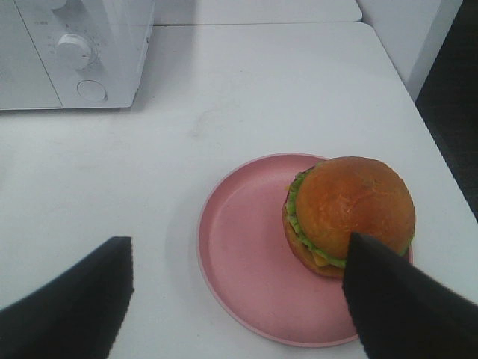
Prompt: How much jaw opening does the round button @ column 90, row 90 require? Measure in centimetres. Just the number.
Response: 3.6

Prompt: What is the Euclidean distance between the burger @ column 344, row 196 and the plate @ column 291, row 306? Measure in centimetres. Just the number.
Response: 11.7

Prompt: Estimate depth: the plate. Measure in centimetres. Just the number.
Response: 34.8

